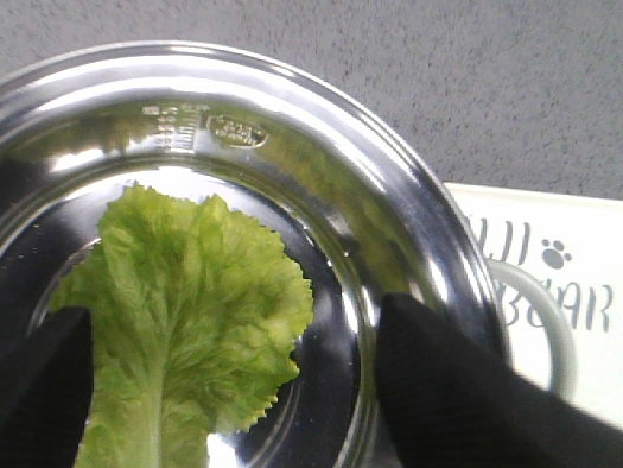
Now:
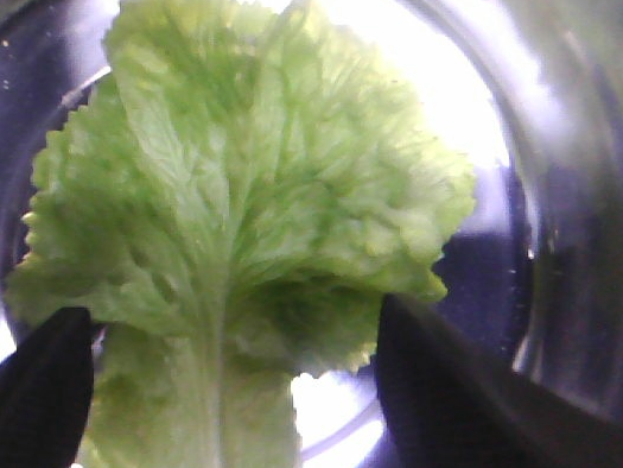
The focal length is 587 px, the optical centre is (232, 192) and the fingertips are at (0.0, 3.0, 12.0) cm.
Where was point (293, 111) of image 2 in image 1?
[206, 262]
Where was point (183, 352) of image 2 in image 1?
[137, 411]
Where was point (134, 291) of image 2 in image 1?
[108, 372]
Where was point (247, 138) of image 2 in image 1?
[179, 278]
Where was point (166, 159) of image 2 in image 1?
[130, 291]
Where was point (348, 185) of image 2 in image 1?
[239, 305]
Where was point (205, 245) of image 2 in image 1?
[152, 343]
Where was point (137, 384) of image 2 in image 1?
[108, 431]
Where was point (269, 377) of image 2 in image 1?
[193, 431]
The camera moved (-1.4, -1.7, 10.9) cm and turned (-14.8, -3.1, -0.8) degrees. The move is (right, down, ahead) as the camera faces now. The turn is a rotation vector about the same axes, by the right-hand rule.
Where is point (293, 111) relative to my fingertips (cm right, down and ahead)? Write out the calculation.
Same point in image 1: (206, 262)
Lens distortion: small
Corrected for the turn = (206, 262) rotated by (14.8, 3.1, 0.8) degrees = (238, 109)
Disparity in x = 238 − 293 = -55 px
Pixels from centre = 238 − 232 = 6 px
Depth = (focal length × move right − pixels from centre × move ahead) / disparity = (587 × (-1.4) − 6 × 10.9) / (-55) = (-821.8 − 65.4) / (-55) = -887.2 / (-55) = 16.1 cm
Right of the camera = (x − centre x) × depth / focal length = (293 − 232) × 16.1 / 587 = 1.7 cm
Down from the camera = (y − centre y) × depth / focal length = (111 − 192) × 16.1 / 587 = -2.2 cm
Offset = (right, down, depth) − fingertips = (1.7, -2.2, 16.1) − (0.0, 3.0, 12.0) = (1.7, -5.2, 4.1) cm
Between the fingers? no
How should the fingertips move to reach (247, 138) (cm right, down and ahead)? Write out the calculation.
Same point in image 1: (179, 278)
Lens distortion: small
Corrected for the turn = (179, 278) rotated by (14.8, 3.1, 0.8) degrees = (211, 125)
Disparity in x = 211 − 247 = -36 px
Pixels from centre = 211 − 232 = -21 px
Depth = (focal length × move right − pixels from centre × move ahead) / disparity = (587 × (-1.4) − (-21) × 10.9) / (-36) = (-821.8 − (-228.9)) / (-36) = -592.9 / (-36) = 16.5 cm
Right of the camera = (x − centre x) × depth / focal length = (247 − 232) × 16.5 / 587 = 0.4 cm
Down from the camera = (y − centre y) × depth / focal length = (138 − 192) × 16.5 / 587 = -1.5 cm
Offset = (right, down, depth) − fingertips = (0.4, -1.5, 16.5) − (0.0, 3.0, 12.0) = (0.4, -4.5, 4.5) cm
Between the fingers? no
